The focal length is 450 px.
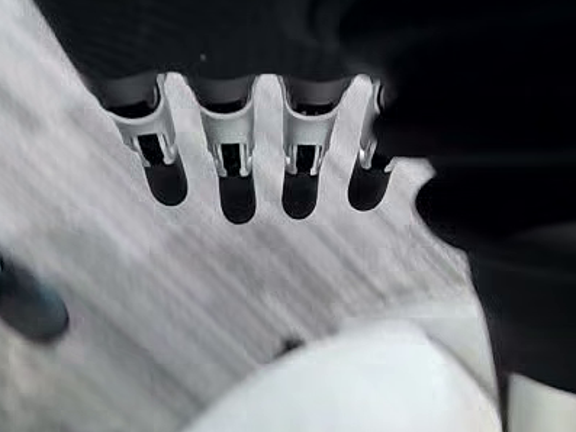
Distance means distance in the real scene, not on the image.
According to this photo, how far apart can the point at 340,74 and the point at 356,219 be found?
58.5 centimetres

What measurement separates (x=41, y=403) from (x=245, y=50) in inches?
22.95

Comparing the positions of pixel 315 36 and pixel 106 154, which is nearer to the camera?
pixel 315 36

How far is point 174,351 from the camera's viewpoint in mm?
568

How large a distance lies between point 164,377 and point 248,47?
56.2cm

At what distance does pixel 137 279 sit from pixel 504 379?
1.789 ft

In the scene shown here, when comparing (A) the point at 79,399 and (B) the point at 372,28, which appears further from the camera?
(A) the point at 79,399

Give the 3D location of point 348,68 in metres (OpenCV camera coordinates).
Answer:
(0.009, -0.022, 0.075)

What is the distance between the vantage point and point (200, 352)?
22.79 inches

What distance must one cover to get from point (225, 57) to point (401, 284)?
637mm

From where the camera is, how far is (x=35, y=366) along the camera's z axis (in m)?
0.515

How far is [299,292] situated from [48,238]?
333mm

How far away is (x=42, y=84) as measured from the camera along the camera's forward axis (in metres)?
0.565

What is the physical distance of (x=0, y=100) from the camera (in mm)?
549

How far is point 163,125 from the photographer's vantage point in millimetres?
142

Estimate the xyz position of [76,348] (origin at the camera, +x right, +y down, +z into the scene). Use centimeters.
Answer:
(-26.3, 16.4, 53.2)

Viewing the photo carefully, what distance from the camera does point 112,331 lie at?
1.797 feet

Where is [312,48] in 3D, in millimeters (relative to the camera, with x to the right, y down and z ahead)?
(3, -25, 72)

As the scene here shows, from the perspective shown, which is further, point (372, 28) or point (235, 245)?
point (235, 245)

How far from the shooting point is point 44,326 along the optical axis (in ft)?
1.644

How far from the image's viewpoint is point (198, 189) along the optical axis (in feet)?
1.973
